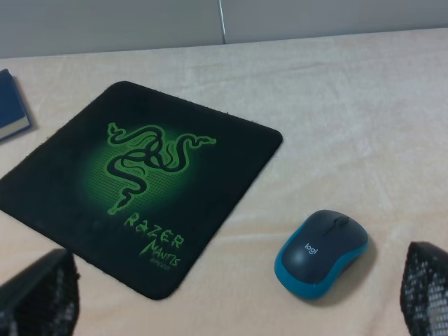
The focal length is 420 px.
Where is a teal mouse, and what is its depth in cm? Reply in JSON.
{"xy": [323, 254], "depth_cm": 36.5}
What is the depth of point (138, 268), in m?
0.42
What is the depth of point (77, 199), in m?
0.49
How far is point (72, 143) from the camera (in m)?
0.56
